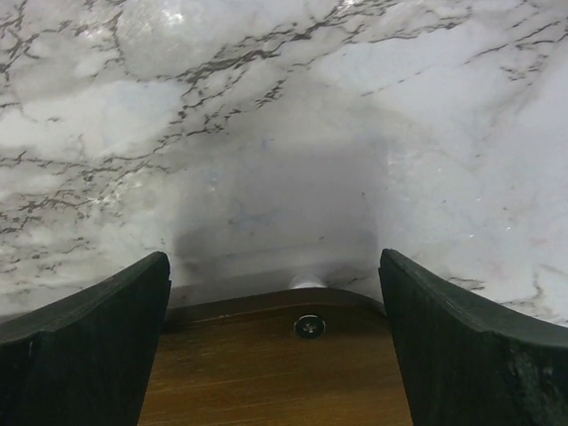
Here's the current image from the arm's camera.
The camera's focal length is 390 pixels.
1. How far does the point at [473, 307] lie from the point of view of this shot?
8.7 cm
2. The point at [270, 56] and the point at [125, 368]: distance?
10.5 cm
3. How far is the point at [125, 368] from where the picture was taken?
10.8 cm
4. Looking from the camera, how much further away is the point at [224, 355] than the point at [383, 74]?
2.1 cm
